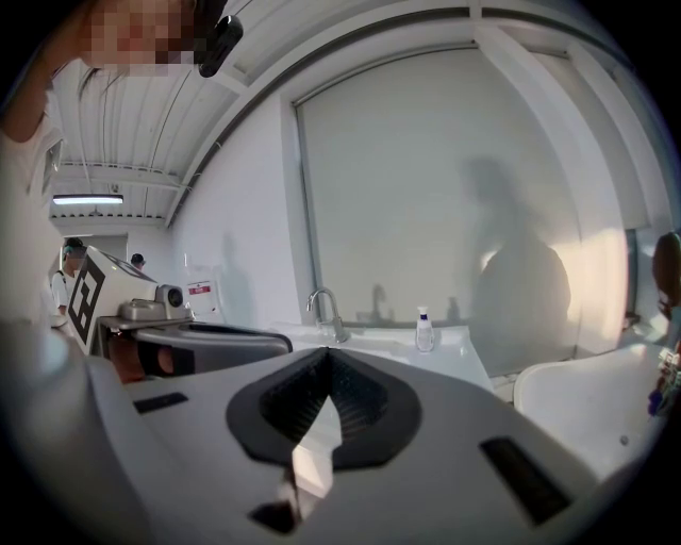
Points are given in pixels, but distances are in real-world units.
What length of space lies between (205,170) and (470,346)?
99.97 inches

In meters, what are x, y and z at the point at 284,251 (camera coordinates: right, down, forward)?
(-0.278, -0.107, 0.833)

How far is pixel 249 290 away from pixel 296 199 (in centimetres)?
66.9

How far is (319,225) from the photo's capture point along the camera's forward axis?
88.9cm

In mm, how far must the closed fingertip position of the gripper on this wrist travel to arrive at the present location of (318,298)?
829

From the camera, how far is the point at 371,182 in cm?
73.7

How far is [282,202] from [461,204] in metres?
0.878

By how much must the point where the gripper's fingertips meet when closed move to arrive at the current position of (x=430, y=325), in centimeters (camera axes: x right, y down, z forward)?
(31.3, 12.2, 36.2)

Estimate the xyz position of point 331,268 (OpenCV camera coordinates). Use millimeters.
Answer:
(-29, -16, 872)

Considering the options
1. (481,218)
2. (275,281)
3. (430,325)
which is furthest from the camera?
(275,281)

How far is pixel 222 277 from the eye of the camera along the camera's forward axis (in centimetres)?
120.0

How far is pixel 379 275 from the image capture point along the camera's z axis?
29.83 inches

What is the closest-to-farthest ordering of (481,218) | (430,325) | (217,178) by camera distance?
1. (430,325)
2. (481,218)
3. (217,178)

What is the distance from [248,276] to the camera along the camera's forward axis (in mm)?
1009

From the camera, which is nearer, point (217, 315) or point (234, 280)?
point (234, 280)

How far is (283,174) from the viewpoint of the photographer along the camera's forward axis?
80.2 cm

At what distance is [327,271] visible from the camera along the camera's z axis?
0.887 metres

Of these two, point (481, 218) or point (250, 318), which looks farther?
point (250, 318)

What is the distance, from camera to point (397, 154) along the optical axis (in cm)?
66.7

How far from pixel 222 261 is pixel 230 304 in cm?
36.8

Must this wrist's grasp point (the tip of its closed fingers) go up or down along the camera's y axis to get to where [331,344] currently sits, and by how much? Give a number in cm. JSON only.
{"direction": "down", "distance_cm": 25.3}

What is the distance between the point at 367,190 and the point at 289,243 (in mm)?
481

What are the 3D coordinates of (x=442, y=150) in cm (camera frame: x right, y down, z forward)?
(49.5, -57.0, 57.0)

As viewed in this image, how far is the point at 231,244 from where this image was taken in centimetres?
109.0

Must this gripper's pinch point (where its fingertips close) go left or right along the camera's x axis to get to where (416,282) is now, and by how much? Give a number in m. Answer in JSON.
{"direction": "right", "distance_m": 0.367}

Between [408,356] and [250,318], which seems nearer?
[408,356]

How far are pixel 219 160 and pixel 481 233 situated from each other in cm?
208.1
